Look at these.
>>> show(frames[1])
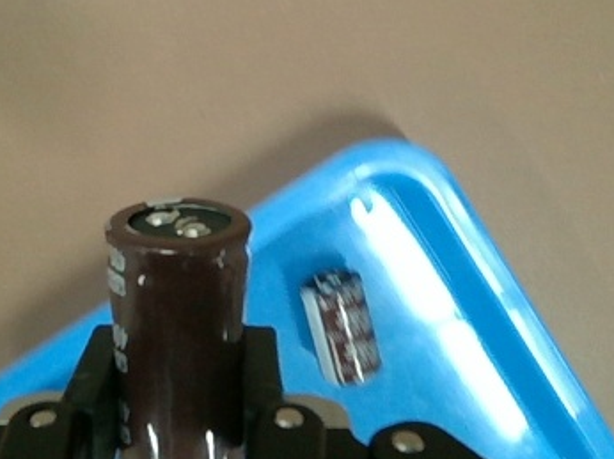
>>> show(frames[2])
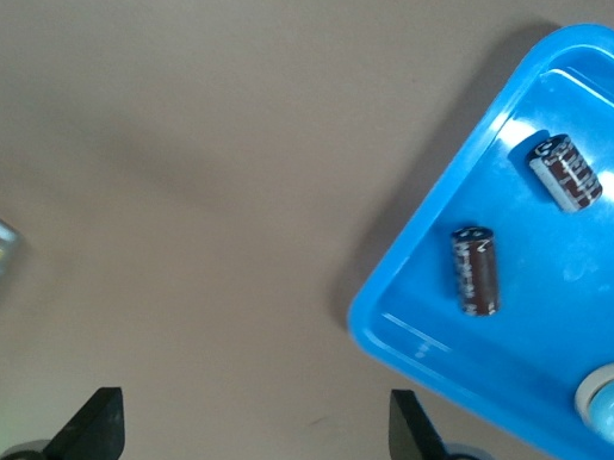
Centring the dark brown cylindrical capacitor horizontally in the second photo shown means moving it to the left.
